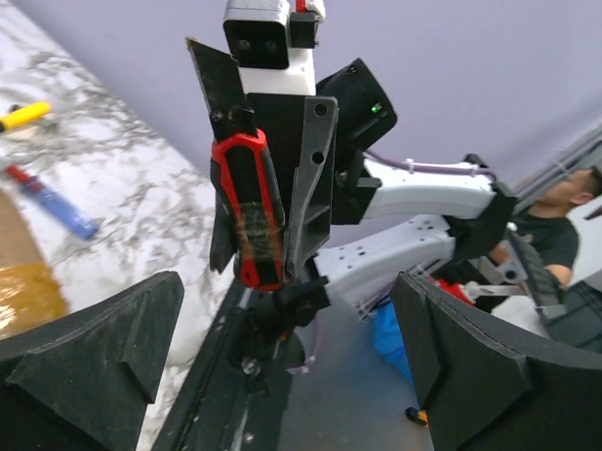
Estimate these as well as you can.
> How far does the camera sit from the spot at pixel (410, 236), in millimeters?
It's 533 mm away.
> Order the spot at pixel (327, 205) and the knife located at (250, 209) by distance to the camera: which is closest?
I'd say the knife located at (250, 209).
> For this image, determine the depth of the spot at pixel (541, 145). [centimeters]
73.2 cm or so.
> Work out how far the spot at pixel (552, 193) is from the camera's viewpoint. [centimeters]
152.1 cm, roughly.
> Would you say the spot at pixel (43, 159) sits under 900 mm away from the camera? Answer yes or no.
yes
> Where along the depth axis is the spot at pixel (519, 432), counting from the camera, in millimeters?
Depth: 68 mm.
